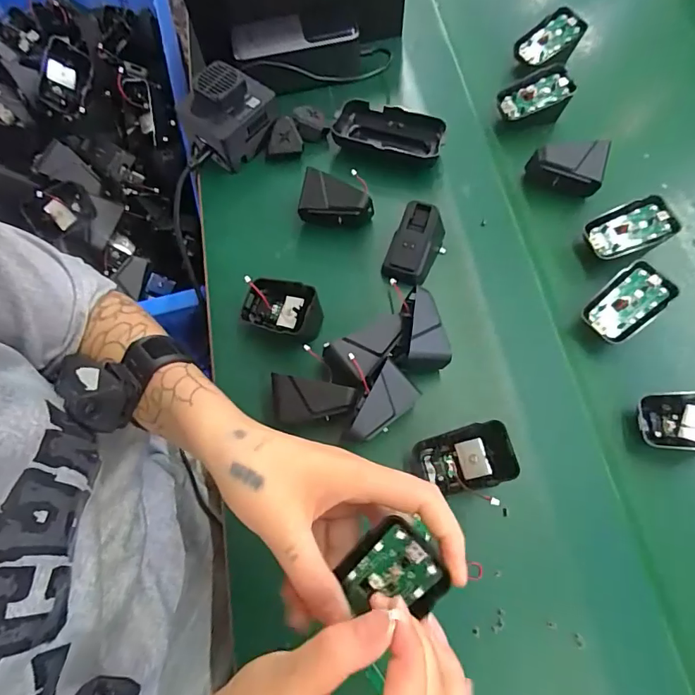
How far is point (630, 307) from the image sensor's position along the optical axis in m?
0.390

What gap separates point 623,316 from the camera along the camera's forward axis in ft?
1.278

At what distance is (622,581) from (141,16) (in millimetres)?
959

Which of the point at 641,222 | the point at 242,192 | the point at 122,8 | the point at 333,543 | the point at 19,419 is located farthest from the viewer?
the point at 122,8

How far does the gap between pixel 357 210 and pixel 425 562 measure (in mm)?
306

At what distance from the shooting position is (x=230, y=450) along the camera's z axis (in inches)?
9.74

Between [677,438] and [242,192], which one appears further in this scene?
[242,192]

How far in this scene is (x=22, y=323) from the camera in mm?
292

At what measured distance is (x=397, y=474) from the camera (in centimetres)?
24.1

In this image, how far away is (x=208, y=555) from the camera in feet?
1.250

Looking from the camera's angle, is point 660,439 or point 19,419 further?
point 660,439

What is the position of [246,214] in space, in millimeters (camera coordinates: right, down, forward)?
(-101, -132, 463)

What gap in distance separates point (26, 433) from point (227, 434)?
0.099 m

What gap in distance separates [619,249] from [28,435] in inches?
18.30

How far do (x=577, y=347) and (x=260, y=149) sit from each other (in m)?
0.370

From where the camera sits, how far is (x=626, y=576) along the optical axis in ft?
1.161

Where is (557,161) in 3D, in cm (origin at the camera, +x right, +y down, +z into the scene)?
(19.4, -17.1, 44.0)

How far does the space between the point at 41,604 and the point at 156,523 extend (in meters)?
0.133

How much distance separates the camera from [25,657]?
215 mm

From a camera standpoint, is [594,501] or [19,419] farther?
[594,501]

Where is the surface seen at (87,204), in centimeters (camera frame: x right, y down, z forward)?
(-27.2, -14.9, 48.2)

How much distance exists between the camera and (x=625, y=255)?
0.415 m

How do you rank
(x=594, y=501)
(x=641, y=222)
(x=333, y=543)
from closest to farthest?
(x=333, y=543) < (x=594, y=501) < (x=641, y=222)
